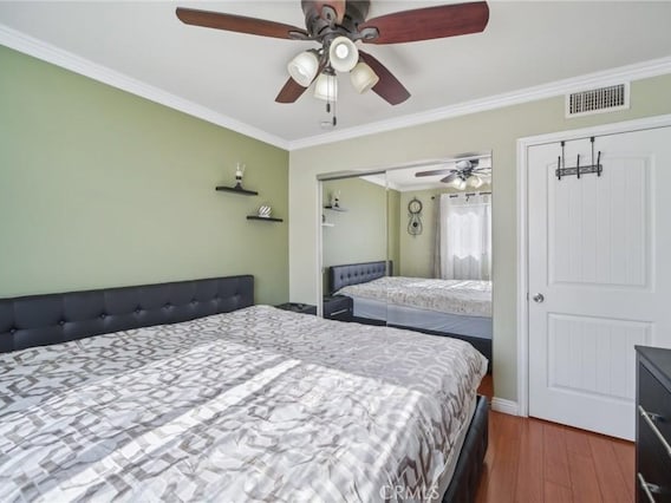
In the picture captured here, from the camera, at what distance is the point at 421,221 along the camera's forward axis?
9.99 ft

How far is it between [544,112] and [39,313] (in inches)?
144

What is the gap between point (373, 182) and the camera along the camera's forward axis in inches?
124

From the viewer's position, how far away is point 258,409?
3.53 ft

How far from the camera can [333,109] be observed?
2.66 metres

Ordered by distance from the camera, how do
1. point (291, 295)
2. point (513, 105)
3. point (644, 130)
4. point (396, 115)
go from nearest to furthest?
1. point (644, 130)
2. point (513, 105)
3. point (396, 115)
4. point (291, 295)

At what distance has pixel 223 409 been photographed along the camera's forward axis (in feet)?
3.52

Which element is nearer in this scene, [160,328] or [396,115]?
[160,328]

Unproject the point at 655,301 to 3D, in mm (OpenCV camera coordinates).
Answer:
(2143, 338, 1938)

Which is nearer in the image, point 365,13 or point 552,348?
point 365,13

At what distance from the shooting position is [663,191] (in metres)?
1.90

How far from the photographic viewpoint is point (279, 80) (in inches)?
89.4

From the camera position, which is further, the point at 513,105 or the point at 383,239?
the point at 383,239

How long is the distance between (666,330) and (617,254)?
56 centimetres

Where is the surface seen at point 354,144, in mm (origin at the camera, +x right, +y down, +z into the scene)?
(215, -1116, 3188)

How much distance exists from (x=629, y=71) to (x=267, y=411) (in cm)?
299

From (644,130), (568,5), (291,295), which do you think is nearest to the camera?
(568,5)

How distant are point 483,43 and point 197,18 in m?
1.56

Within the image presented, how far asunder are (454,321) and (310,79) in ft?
7.51

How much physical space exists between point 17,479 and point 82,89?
89.9 inches

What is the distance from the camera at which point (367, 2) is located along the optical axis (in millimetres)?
1463

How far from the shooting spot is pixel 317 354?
5.35 ft

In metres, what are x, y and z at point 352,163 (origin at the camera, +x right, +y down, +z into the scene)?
(0.19, -0.92, 3.20)
